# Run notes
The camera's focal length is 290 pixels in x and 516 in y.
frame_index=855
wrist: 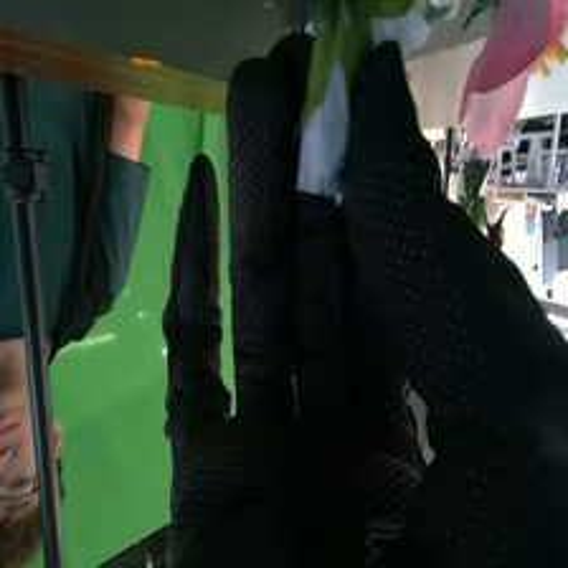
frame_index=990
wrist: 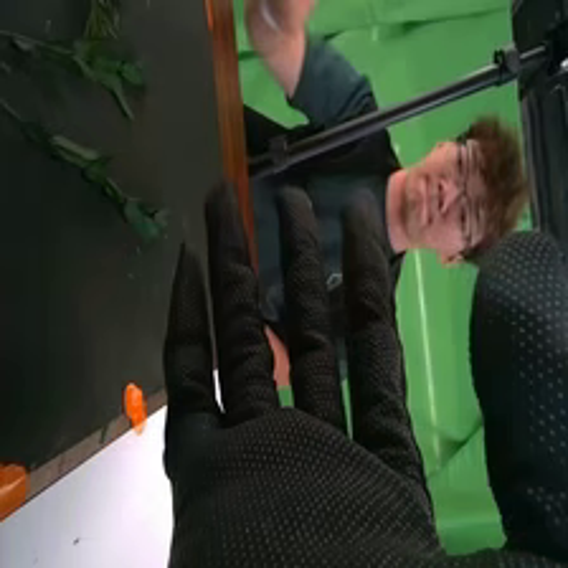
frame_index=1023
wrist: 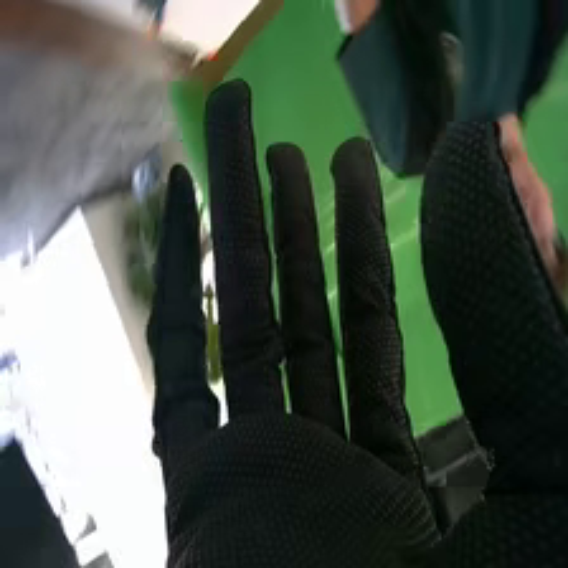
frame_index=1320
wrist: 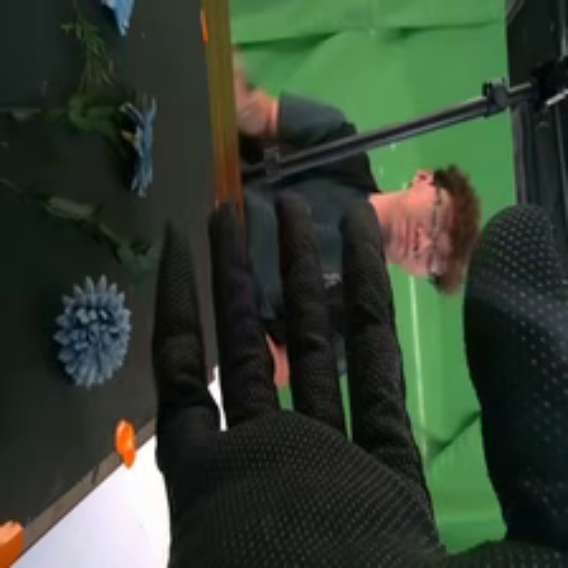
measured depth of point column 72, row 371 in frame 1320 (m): 0.16
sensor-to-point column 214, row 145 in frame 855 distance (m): 1.32
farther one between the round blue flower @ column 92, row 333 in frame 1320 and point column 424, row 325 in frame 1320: point column 424, row 325 in frame 1320
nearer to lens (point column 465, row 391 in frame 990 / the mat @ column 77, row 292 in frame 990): mat @ column 77, row 292 in frame 990
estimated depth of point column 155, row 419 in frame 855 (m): 1.34
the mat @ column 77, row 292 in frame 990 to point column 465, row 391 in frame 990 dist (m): 1.48
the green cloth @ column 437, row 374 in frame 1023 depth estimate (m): 1.29
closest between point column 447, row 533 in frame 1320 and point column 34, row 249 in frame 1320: point column 34, row 249 in frame 1320
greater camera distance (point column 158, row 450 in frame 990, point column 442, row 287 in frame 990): point column 442, row 287 in frame 990
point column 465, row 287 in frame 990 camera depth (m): 1.30
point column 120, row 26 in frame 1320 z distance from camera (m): 0.22
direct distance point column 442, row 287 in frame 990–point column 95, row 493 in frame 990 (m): 1.43
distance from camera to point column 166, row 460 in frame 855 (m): 1.39
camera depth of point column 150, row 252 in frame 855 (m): 1.22
